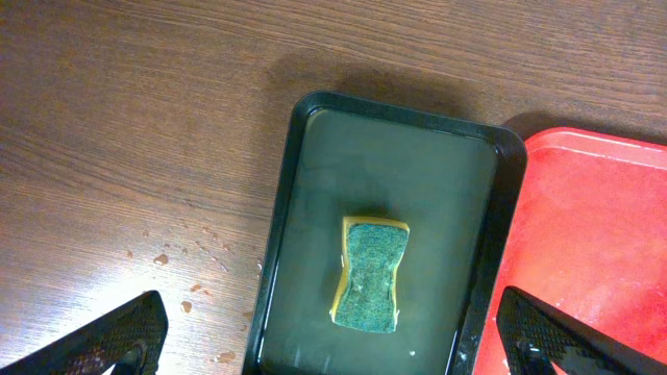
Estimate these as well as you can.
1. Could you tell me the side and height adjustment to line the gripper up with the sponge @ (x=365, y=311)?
Right 26 millimeters / down 149 millimeters
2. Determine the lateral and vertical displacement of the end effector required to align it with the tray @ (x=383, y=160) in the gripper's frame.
Right 43 millimeters / down 40 millimeters
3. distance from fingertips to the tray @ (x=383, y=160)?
222 millimeters
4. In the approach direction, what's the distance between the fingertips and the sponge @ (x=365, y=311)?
141 millimeters
